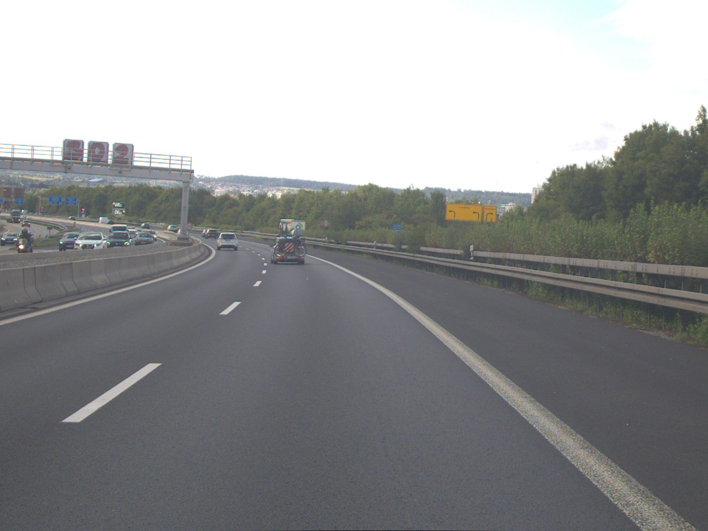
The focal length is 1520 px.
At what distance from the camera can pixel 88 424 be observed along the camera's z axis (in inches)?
490

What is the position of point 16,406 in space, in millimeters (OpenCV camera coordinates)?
(-3025, 1259, 13617)

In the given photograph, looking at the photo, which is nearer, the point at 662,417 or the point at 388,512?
the point at 388,512

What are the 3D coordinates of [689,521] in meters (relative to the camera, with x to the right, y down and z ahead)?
(1.83, 1.39, 8.28)

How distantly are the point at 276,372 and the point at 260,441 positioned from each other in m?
5.84

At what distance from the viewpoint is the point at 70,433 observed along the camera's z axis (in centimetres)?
1176

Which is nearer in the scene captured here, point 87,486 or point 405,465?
point 87,486

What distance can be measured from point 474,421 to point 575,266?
2864 cm

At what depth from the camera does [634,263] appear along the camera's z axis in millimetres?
31699

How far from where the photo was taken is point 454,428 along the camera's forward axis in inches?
481

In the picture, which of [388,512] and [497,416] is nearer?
[388,512]

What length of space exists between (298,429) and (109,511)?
3.75 meters

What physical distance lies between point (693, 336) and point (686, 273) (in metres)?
3.52

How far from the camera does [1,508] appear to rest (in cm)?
850

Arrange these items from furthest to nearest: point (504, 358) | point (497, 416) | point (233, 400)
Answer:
point (504, 358)
point (233, 400)
point (497, 416)

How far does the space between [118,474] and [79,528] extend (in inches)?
70.6

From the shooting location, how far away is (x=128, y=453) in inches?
426

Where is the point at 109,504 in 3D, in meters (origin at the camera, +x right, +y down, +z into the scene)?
(-1.39, 1.35, 8.66)

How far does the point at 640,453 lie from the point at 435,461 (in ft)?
5.33

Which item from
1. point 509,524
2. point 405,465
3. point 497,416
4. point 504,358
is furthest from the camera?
point 504,358

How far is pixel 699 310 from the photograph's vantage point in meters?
26.8

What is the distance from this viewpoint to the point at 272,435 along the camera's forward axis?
11.7 metres

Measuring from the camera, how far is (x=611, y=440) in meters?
11.7
